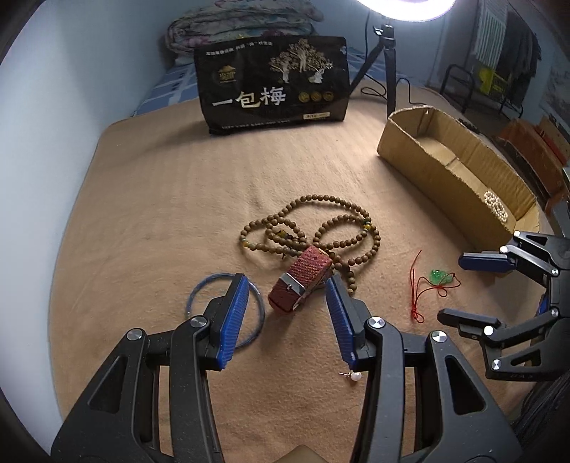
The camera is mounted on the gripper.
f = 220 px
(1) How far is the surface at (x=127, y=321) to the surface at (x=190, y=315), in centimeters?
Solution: 7.4
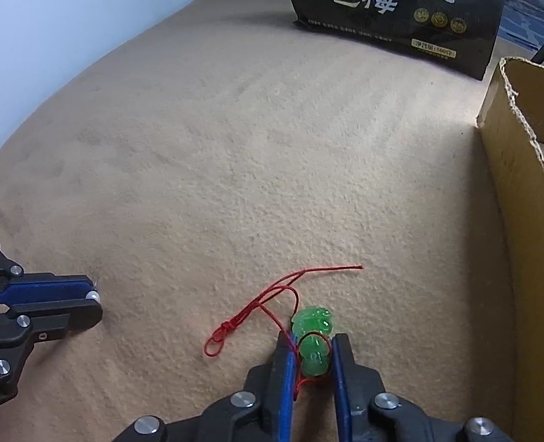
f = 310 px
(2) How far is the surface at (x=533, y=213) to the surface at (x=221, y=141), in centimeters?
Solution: 18.7
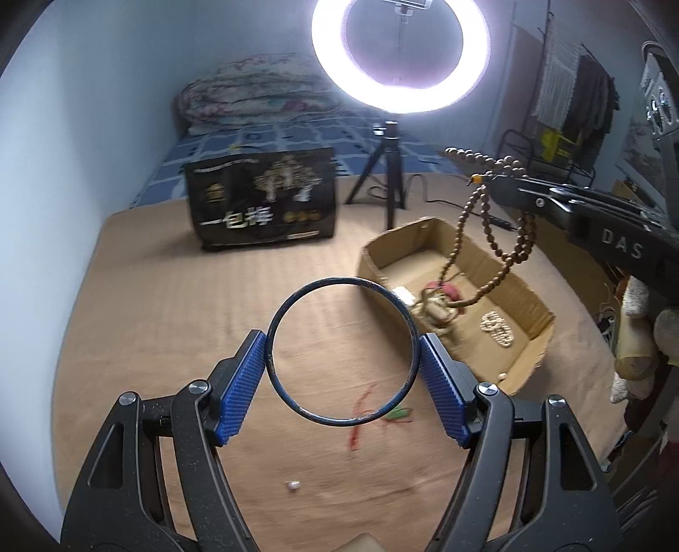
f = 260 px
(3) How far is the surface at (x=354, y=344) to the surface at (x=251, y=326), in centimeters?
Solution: 13.2
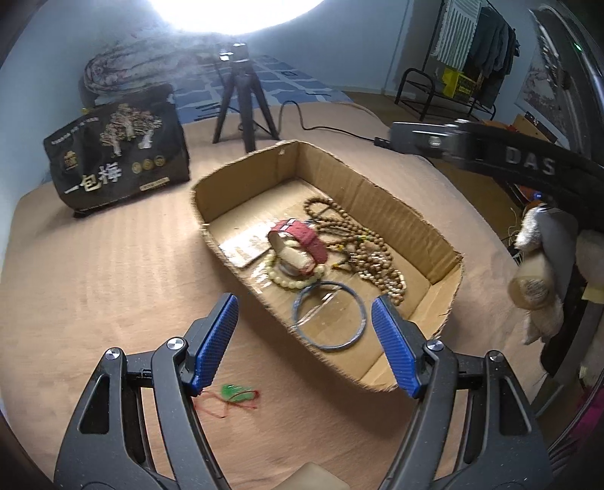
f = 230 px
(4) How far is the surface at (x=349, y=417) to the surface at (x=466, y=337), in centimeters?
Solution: 17.0
